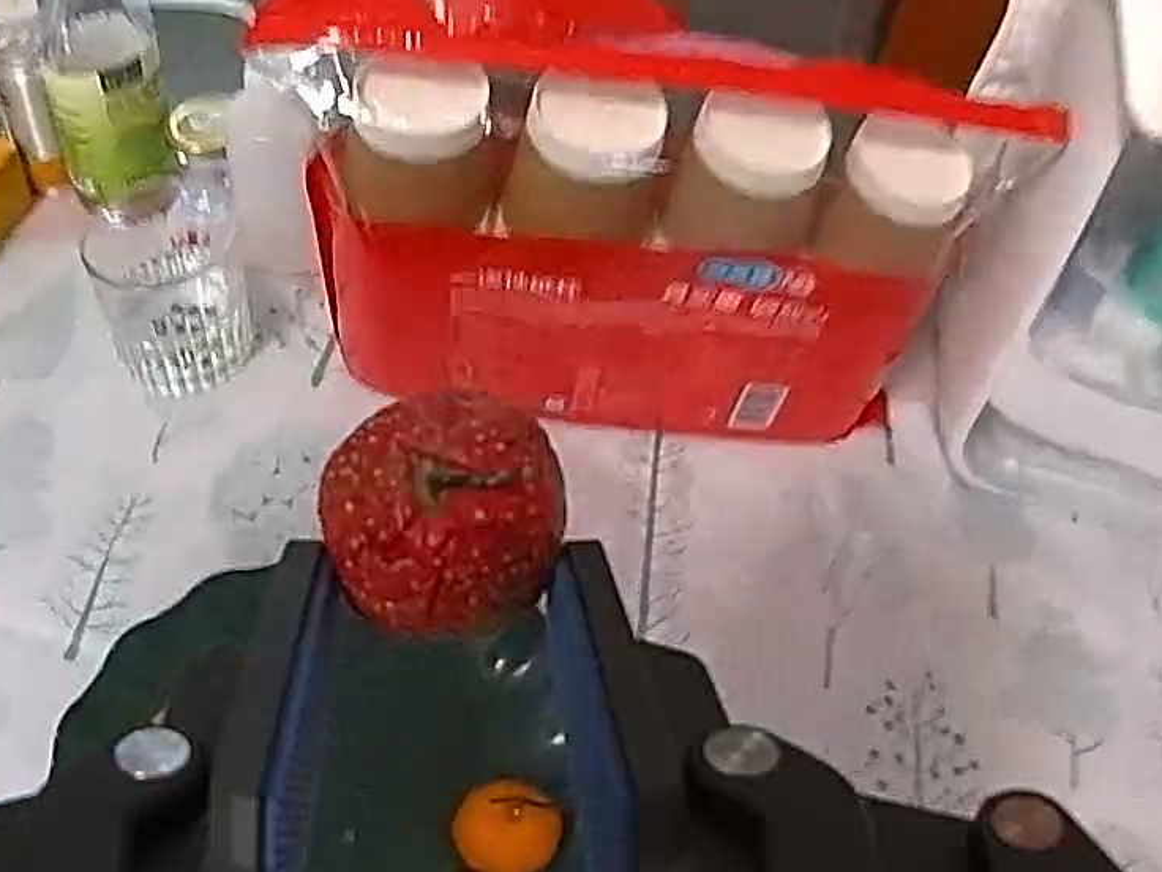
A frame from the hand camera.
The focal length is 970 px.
Find the true width of the speckled red apple. Report lengths in centimeters.
3.0 cm
